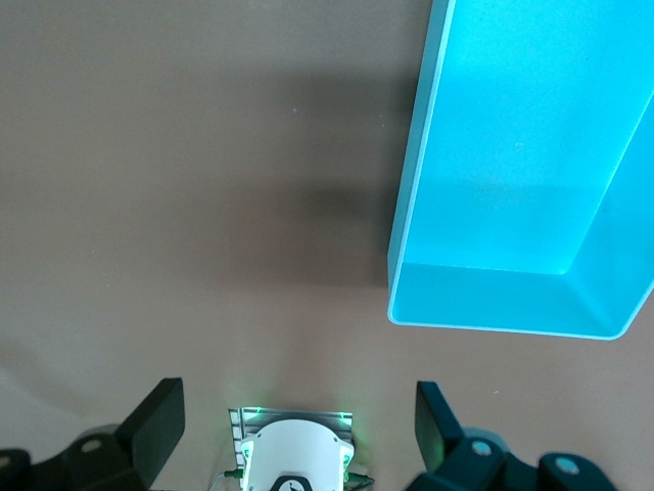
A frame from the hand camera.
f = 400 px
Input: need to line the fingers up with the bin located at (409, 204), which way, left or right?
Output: Right, judging by the image.
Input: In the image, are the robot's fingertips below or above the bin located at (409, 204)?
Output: In the image, the robot's fingertips are below the bin located at (409, 204).
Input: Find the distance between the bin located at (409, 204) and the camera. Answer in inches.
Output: 13.0 in, roughly.
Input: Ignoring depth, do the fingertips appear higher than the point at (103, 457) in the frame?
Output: Yes.
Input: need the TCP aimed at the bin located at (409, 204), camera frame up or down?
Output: Up, in the image.
